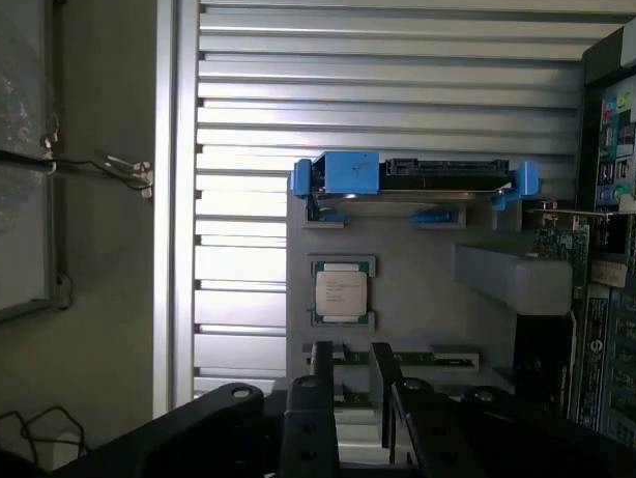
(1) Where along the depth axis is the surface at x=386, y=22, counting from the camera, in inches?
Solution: 13.7 inches
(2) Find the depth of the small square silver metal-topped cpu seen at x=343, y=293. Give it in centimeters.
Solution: 33.7 centimeters
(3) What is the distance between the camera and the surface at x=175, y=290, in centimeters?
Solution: 36.6 centimeters
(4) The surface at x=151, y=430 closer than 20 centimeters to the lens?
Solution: Yes
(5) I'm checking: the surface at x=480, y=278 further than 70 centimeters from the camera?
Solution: No
